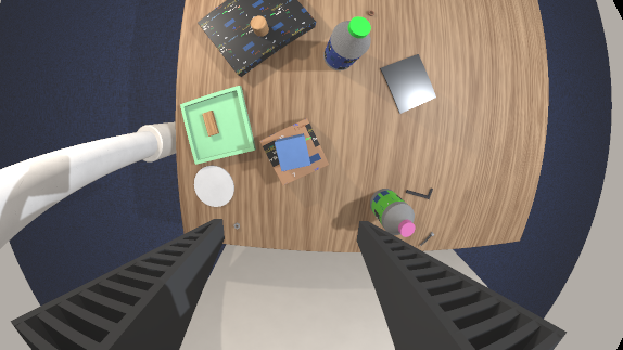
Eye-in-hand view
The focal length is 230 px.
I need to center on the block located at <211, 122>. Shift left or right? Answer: Looks like left.
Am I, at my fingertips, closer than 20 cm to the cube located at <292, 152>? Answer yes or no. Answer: No.
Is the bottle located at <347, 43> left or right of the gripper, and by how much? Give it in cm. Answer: For the bottle located at <347, 43>: 8.2 cm to the right.
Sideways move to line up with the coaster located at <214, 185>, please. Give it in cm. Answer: 17.7 cm to the left, approximately.
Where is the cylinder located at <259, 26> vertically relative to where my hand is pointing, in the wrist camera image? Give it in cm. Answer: Jog 23.0 cm up.
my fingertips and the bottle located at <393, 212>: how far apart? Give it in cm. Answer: That's about 35.7 cm.
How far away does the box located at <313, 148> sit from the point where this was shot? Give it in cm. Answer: Roughly 44.1 cm from the viewpoint.
